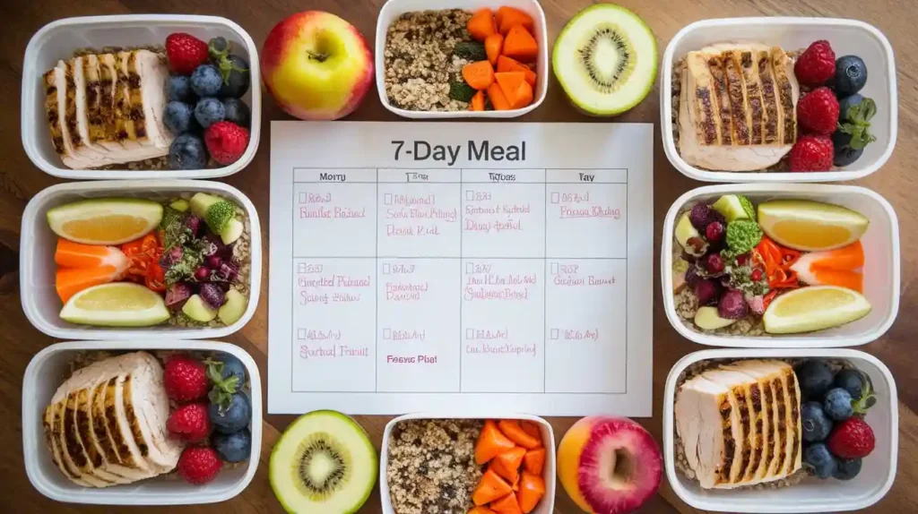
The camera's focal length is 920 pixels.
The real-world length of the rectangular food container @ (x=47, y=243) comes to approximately 0.170 m.
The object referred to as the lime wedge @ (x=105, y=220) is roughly 0.081 m long.
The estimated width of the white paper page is 0.280 m.
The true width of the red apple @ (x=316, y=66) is 0.078 m.
